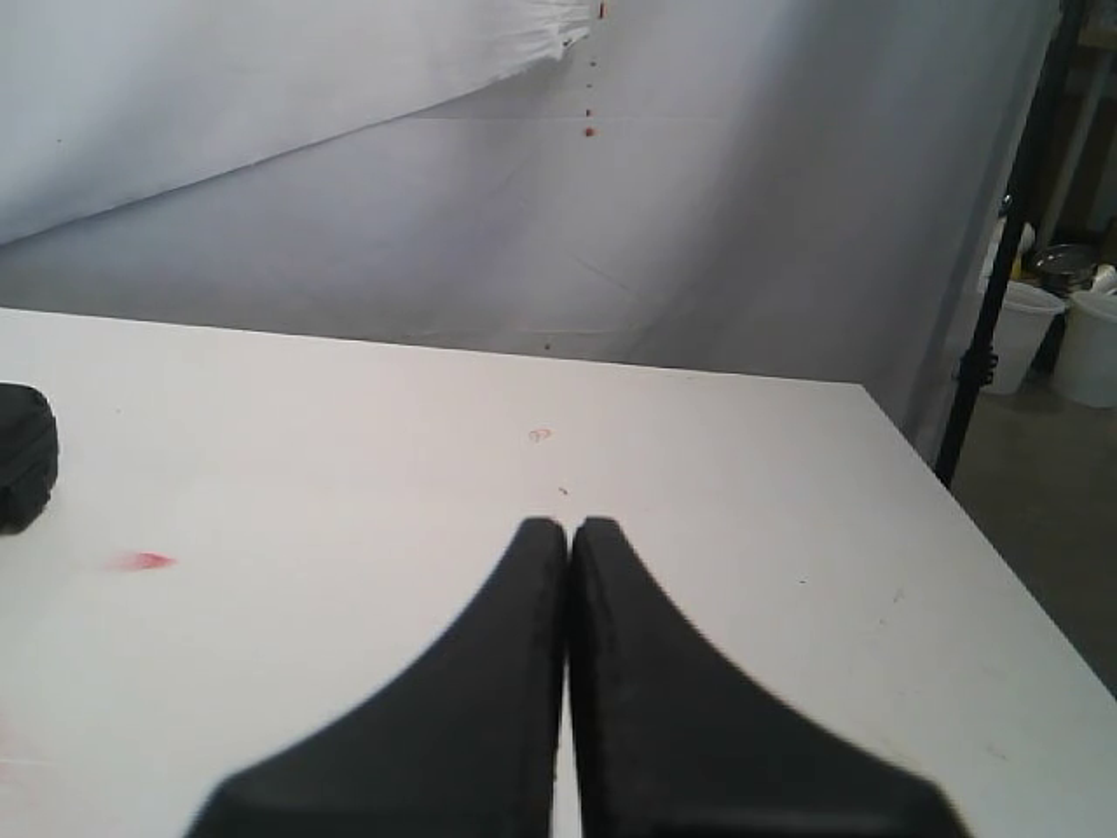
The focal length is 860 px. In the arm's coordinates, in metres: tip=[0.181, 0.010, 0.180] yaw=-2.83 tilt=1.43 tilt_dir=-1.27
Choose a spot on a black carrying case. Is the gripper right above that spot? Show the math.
Black carrying case: at (28, 432)
Going straight down, the gripper lands: below the picture
Offset right in the picture ≈ -0.246 m
Offset up in the picture ≈ 0.280 m
Picture right, in the arm's axes = (cos(yaw), sin(yaw)) = (cos(-2.83), sin(-2.83)) = (-0.952, -0.307)
Picture up, in the arm's axes = (-sin(yaw), cos(yaw)) = (0.307, -0.952)
Move = offset right × picture right + offset up × picture up = -0.246 × (-0.952, -0.307) + 0.280 × (0.307, -0.952) = (0.320, -0.191) m
Goal = tip + move = (0.181, 0.010) + (0.320, -0.191) = (0.501, -0.181) m
Length of the move = √(0.320² + (-0.191)²) = 0.373 m
Lined up (within 0.02 m)? 0.373 ≥ 0.02, so no
